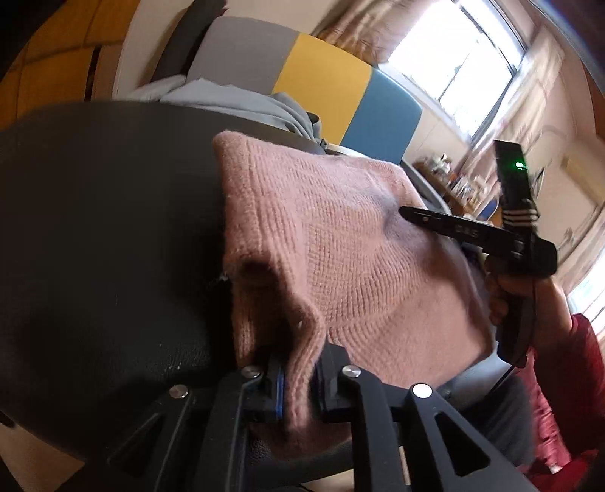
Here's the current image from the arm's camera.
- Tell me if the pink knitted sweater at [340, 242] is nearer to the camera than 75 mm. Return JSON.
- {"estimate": false}
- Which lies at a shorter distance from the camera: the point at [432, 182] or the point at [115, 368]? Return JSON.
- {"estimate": "point at [115, 368]"}
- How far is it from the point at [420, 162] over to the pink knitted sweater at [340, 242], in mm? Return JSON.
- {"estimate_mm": 1693}
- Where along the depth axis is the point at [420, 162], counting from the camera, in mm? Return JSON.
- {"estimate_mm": 1412}
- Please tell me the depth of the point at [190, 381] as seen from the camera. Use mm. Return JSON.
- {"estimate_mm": 109}
